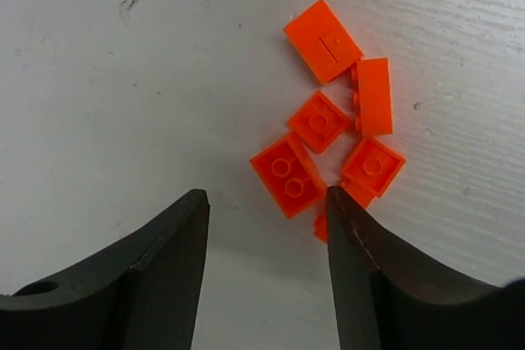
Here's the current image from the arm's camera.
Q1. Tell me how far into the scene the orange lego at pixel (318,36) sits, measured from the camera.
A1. ~14.6 centimetres

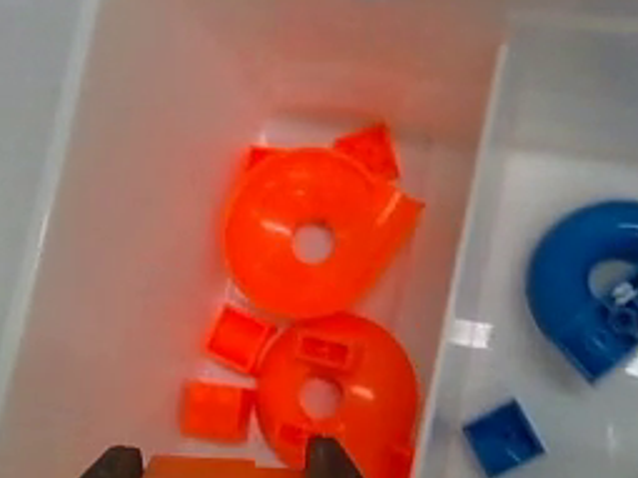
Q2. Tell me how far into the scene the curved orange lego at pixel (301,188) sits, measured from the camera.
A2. ~27.1 centimetres

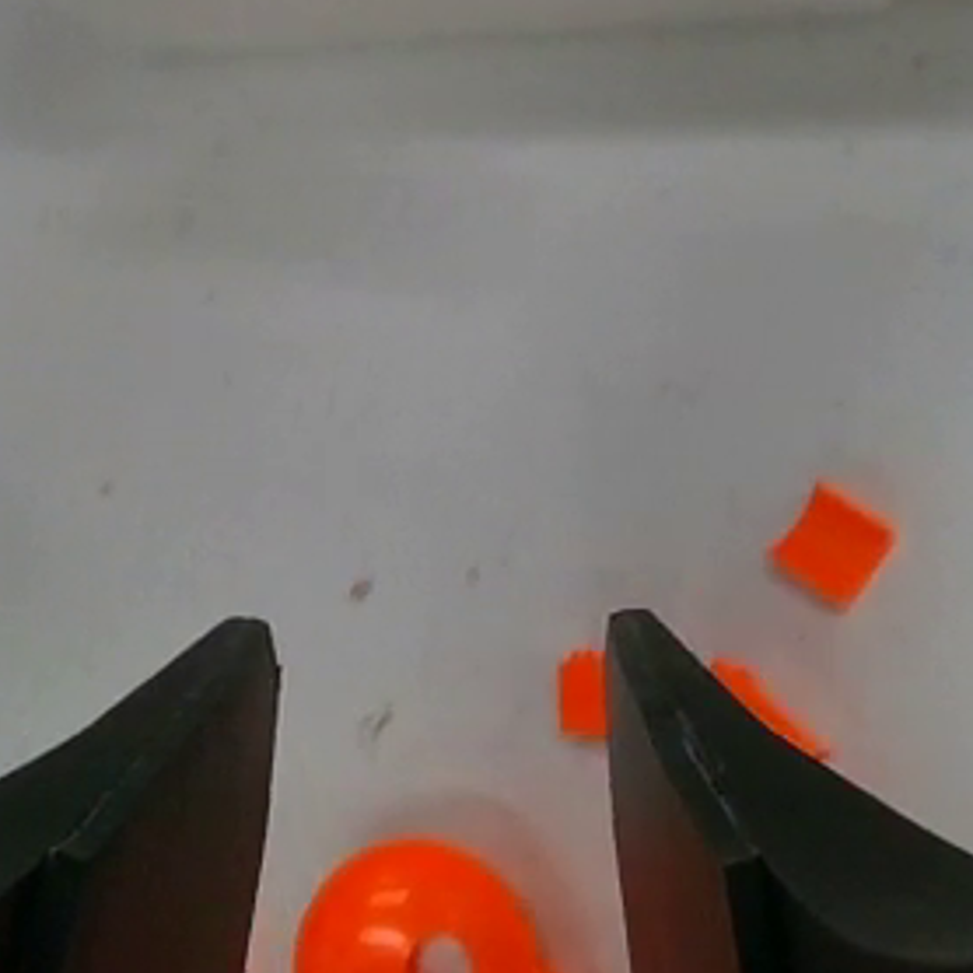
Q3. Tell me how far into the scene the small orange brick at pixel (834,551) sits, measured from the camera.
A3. ~23.8 centimetres

